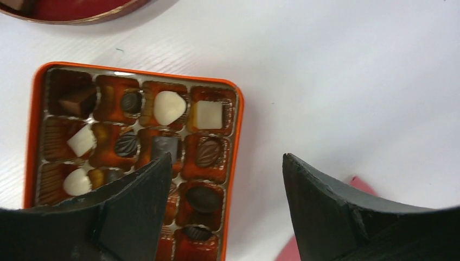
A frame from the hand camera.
Question: How much lateral travel brings the tool tip in line with the orange box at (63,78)? [meters] Format: JSON Use signs: + is right.
Answer: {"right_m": -0.149}

Question: How far does the hand need to go straight ahead to be even with the orange box? [meters] Format: JSON
Answer: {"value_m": 0.089}

